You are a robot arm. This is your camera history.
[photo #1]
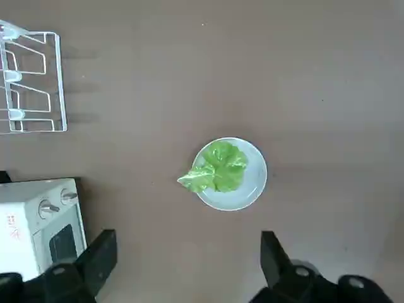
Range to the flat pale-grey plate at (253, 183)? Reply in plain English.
The estimated depth of the flat pale-grey plate at (253, 183) from the camera is 612 millimeters.

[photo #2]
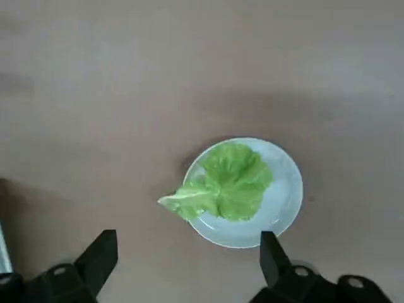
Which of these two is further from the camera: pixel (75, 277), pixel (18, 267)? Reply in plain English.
Seen from the camera, of pixel (75, 277) and pixel (18, 267) the further one is pixel (18, 267).

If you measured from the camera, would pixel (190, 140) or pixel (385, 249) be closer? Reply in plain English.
Measured from the camera, the closer of pixel (190, 140) and pixel (385, 249) is pixel (190, 140).

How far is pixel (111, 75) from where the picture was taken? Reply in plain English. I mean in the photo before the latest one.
Pixel (111, 75) sits 584 millimeters from the camera.

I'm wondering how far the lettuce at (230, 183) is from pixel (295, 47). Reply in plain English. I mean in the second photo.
distance from pixel (295, 47) to the lettuce at (230, 183) is roughly 206 millimeters

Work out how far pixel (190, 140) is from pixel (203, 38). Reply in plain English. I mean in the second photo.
distance from pixel (190, 140) to pixel (203, 38) is roughly 139 millimeters

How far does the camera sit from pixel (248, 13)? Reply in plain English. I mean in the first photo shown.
The camera sees pixel (248, 13) at a depth of 559 millimeters.

